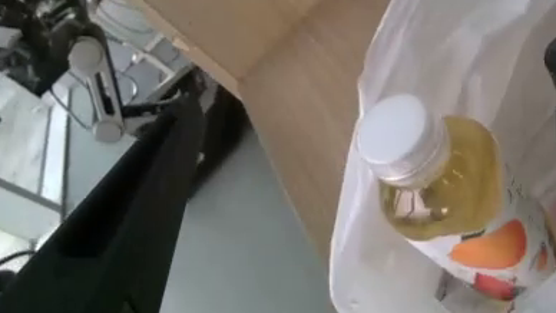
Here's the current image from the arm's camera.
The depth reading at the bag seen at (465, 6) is 23.7 cm.
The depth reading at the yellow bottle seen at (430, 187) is 22.4 cm.
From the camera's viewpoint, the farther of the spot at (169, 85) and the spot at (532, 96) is the spot at (169, 85).
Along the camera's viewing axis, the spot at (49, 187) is 269.2 cm out.
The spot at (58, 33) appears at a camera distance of 143.9 cm.
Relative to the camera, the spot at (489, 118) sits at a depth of 28.1 cm.
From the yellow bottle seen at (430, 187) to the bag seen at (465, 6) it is 10.1 cm.
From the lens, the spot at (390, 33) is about 24.9 cm away.
